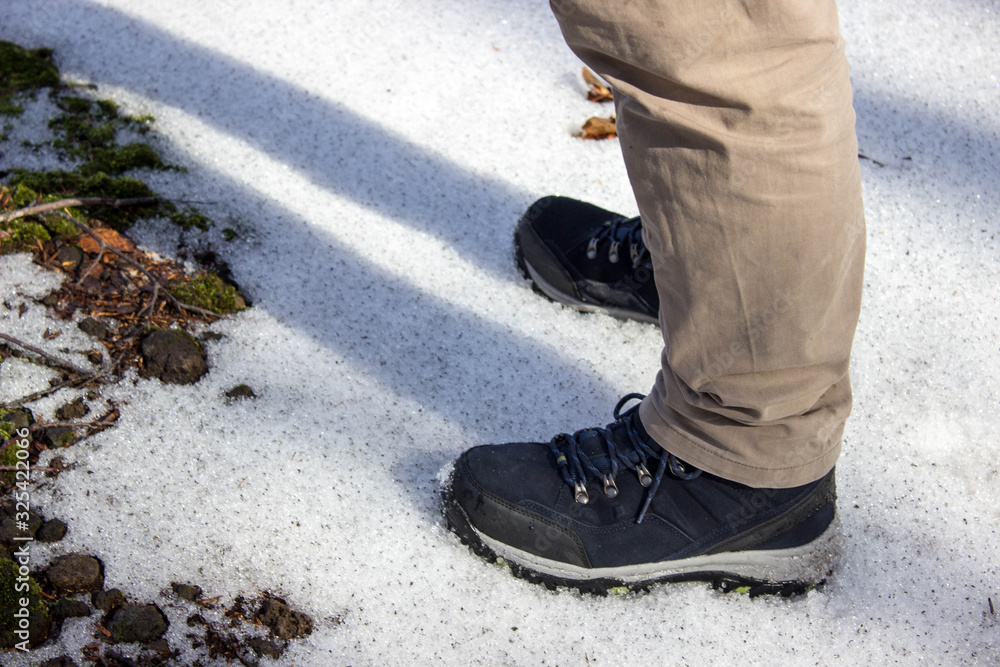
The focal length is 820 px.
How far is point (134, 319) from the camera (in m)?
0.708
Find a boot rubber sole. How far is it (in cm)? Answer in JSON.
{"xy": [648, 574], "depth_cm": 60.5}
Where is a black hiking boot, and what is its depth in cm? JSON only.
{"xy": [635, 517], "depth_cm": 60.0}
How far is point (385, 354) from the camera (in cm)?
74.3
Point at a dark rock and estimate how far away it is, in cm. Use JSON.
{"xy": [173, 356], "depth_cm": 68.4}
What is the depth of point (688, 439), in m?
0.556
